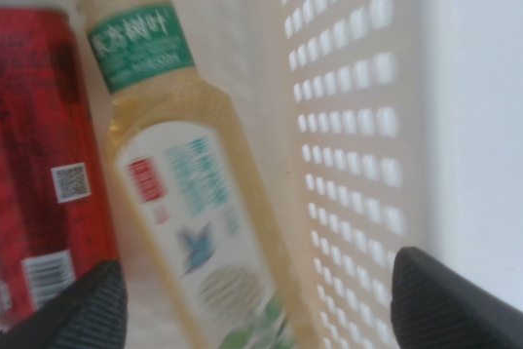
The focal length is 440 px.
Estimate the sideways and vertical offset of the red can located at (15, 167) from the gripper's line of sight. [m]
left: 0.098 m / up: 0.011 m
What is the lateral distance, with direction, from the gripper tips to the tea bottle located at (188, 214)? [m]
left: 0.027 m
